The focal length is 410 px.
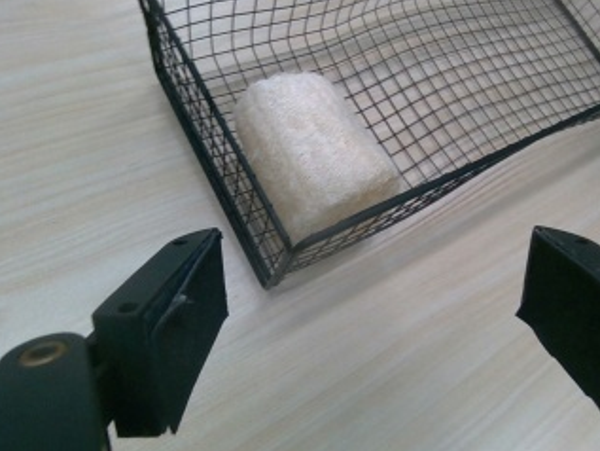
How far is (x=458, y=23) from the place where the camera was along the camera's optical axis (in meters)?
0.322

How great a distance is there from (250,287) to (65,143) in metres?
0.123

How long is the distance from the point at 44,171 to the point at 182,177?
0.066 metres

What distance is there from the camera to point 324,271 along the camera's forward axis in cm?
23.1

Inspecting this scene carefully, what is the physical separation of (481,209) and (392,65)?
0.121 metres

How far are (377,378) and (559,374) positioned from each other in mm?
120

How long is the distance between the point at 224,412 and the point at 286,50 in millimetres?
222

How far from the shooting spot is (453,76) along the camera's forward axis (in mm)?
301

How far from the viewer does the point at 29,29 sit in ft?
0.800

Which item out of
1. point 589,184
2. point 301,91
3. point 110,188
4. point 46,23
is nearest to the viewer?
point 301,91

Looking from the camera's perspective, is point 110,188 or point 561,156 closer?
point 110,188

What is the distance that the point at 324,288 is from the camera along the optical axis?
0.749ft

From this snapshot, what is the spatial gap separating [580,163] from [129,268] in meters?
0.321

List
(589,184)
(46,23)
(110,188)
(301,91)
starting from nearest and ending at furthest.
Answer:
(301,91)
(110,188)
(46,23)
(589,184)

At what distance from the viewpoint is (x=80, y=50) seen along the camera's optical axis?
24.6 centimetres

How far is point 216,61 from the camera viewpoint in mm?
261

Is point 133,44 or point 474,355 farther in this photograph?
point 133,44

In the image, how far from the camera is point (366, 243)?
0.793ft

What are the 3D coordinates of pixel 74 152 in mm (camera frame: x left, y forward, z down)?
(118, 226, -38)

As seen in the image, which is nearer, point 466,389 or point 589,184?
point 466,389

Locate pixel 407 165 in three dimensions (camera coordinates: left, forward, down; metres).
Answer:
(-0.071, 0.266, -0.039)

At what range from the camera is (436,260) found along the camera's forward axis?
247mm

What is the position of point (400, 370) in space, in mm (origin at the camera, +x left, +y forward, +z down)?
(-55, 221, 80)
